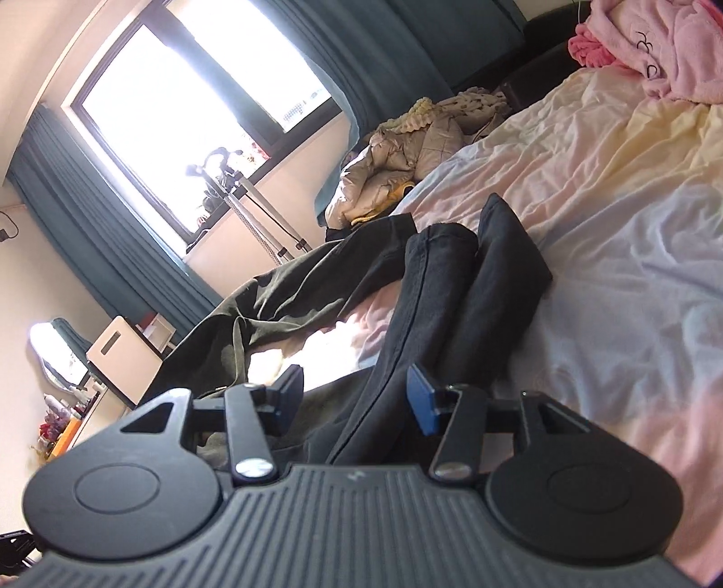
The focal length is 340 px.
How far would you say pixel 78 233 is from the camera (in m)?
1.585

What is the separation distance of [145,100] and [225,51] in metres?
0.579

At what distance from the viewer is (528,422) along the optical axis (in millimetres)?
69

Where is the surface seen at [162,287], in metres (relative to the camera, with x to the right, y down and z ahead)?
(-1.126, -0.024, 1.765)

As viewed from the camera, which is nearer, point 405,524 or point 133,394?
point 405,524

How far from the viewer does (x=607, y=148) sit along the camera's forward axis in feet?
1.032

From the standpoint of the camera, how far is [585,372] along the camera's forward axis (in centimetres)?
17.1

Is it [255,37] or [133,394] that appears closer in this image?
[133,394]

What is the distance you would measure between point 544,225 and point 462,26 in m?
1.642

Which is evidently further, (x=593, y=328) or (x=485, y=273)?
(x=485, y=273)

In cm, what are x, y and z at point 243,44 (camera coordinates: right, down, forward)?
(-60.4, -135.2, 141.0)

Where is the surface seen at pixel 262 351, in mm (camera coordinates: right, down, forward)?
(-143, 94, 512)

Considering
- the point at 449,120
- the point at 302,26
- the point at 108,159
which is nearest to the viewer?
the point at 449,120

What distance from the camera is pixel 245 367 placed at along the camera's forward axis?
49.5 centimetres

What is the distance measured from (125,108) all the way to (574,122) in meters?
2.259

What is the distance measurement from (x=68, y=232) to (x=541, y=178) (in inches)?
94.63

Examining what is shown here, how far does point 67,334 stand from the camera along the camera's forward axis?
4.606ft

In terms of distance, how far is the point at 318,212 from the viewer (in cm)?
143.4

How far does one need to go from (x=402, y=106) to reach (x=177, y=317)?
172.1 cm

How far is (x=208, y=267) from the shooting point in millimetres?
1826

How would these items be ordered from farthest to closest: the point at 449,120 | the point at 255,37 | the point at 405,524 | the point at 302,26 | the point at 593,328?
the point at 255,37 > the point at 302,26 > the point at 449,120 > the point at 593,328 > the point at 405,524

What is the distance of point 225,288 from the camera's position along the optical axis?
1.884 m

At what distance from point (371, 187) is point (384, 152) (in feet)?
0.465
